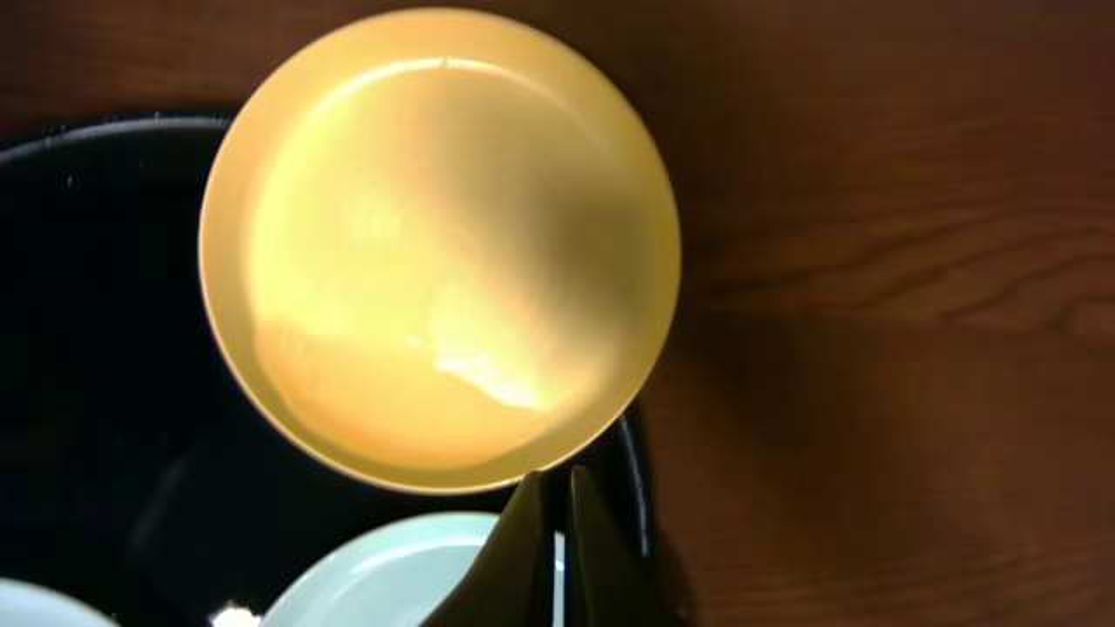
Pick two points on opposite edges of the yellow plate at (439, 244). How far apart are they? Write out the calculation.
Physical span ~ 19.7 cm
Edge pixels: (218, 342), (659, 158)
Span in the image = sqrt((659 - 218)**2 + (342 - 158)**2) = 478 px
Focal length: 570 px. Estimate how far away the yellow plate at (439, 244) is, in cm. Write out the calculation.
Distance = focal length * physical span / span in the image = 570 * 19.7 / 478 = 23.5 cm
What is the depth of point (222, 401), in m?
0.234
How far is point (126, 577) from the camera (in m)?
0.223
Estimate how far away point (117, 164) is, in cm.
23.3
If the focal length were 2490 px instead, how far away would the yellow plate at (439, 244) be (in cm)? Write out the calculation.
Distance = focal length * physical span / span in the image = 2490 * 19.7 / 478 = 102.6 cm
